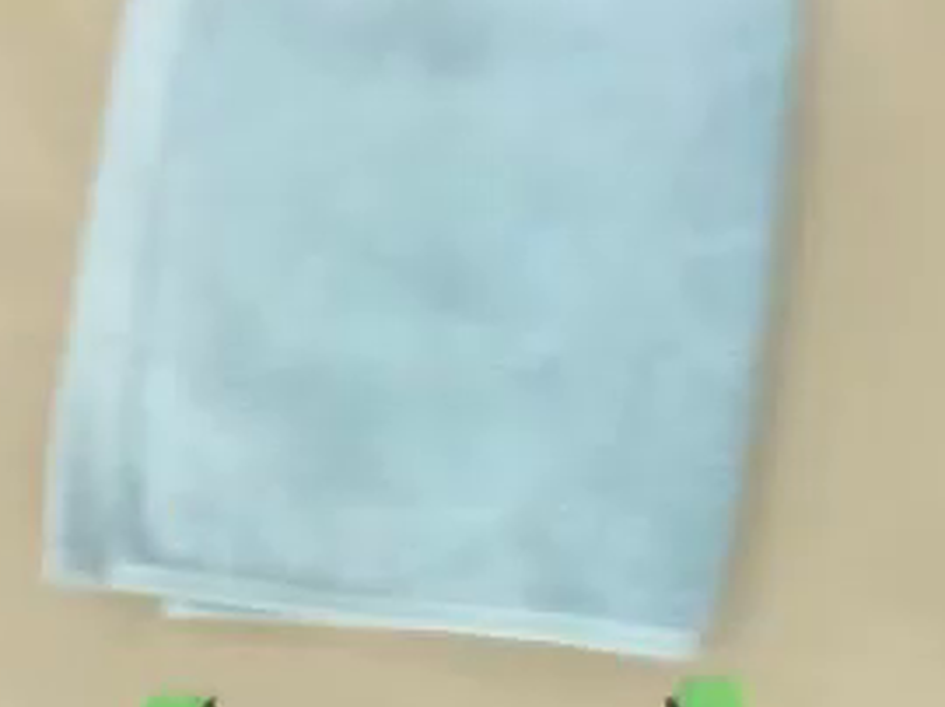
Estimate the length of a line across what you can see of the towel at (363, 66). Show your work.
True size ≈ 19.0 cm
Opposite edges: (121, 38), (785, 115)
Size in pixels = √((785 - 121)² + (115 - 38)²) = 668 px
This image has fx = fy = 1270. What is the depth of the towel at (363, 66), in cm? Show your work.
Depth = focal length × true size / size in pixels = 1270 × 19.0 / 668 = 36.1 cm
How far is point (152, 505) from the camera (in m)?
0.35
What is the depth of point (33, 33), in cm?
35.5
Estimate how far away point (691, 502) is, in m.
0.34
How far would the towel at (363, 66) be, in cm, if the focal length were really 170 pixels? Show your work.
Depth = focal length × true size / size in pixels = 170 × 19.0 / 668 = 4.8 cm
